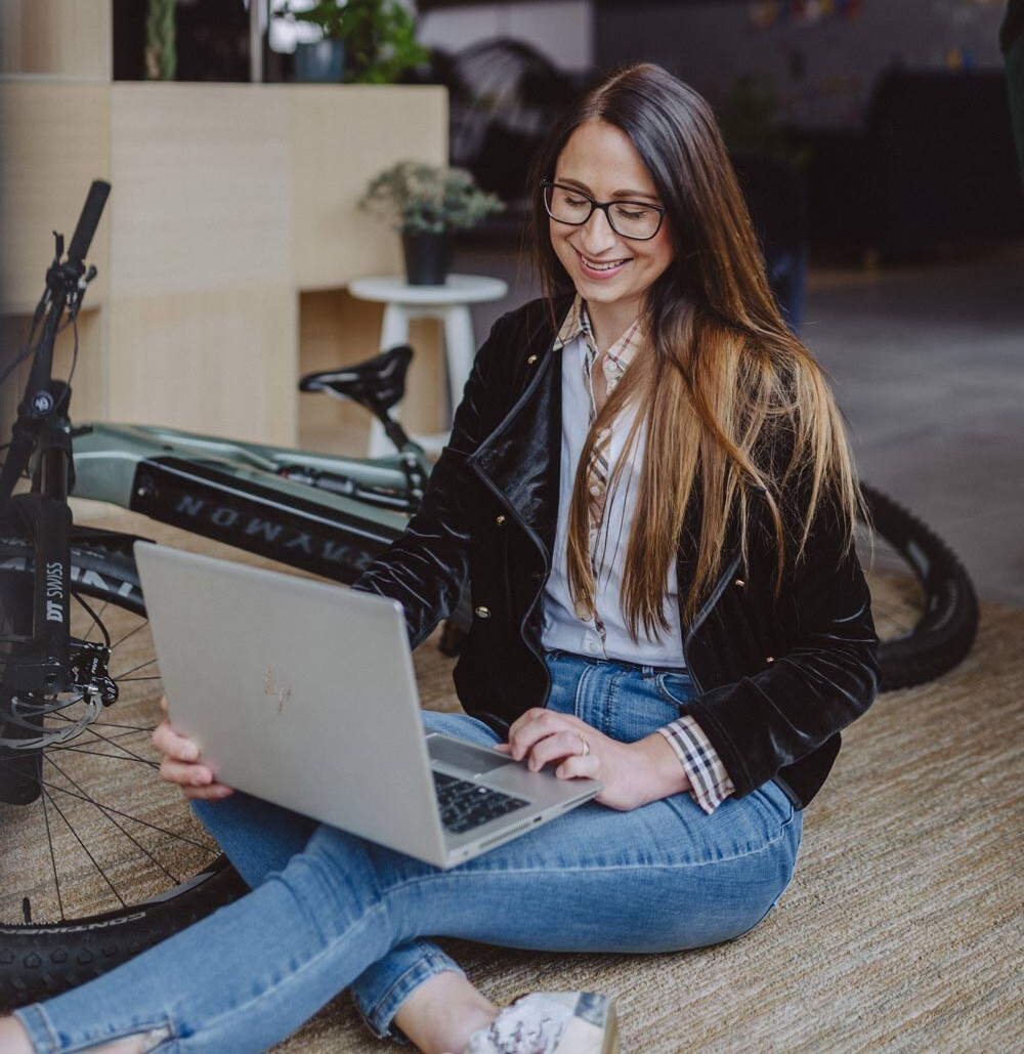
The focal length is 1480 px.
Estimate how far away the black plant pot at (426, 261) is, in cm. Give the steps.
Endpoints: (426, 231), (426, 286)
Physical size ≈ 14.6 cm
Size in the image = 286 - 231 = 55 px
Distance = focal length * physical size / size in the image = 1480 * 14.6 / 55 = 392.9 cm
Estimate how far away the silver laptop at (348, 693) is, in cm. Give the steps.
Endpoints: (149, 620), (599, 790)
Physical size ≈ 39.2 cm
Size in the image = sqrt((599 - 149)^2 + (790 - 620)^2) = 481 px
Distance = focal length * physical size / size in the image = 1480 * 39.2 / 481 = 120.6 cm
